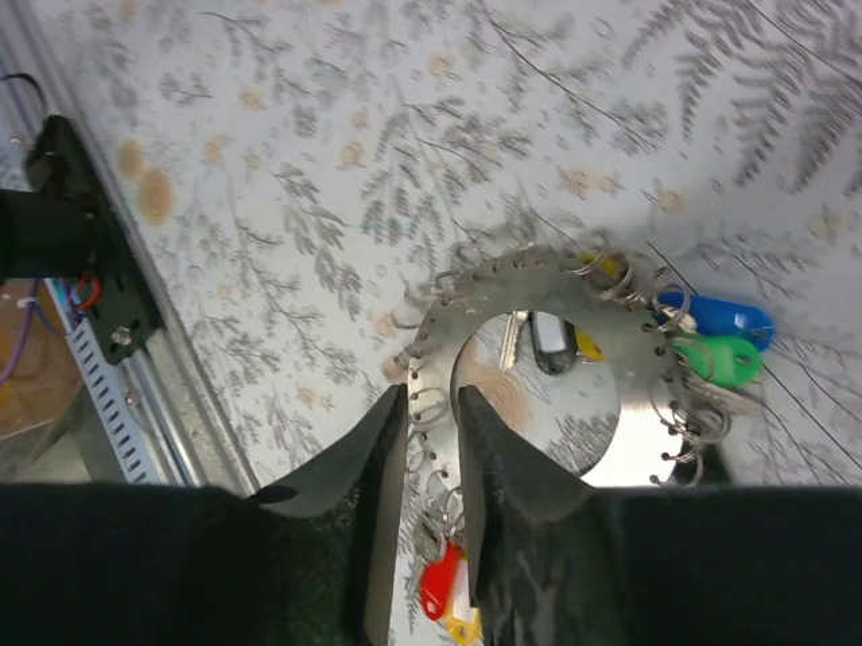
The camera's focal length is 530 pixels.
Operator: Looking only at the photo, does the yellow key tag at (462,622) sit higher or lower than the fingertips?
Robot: lower
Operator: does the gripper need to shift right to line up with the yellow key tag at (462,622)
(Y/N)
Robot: Y
